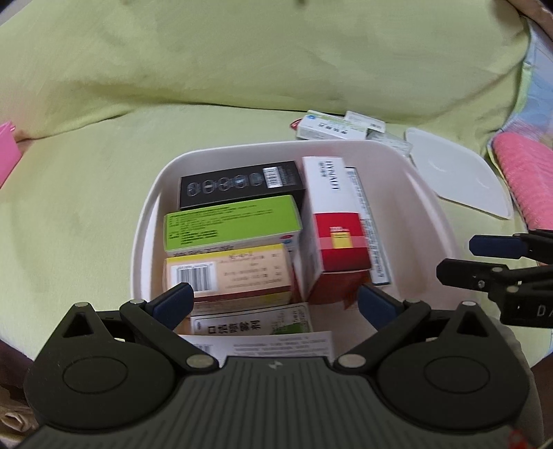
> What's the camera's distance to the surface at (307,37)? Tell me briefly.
It's about 37.3 cm away.
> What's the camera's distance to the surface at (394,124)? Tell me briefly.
Approximately 51.8 cm.
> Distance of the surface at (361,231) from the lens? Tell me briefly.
It's 21.7 cm away.
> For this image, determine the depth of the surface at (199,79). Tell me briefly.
Roughly 46.2 cm from the viewpoint.
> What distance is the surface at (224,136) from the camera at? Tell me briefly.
I'd estimate 46.2 cm.
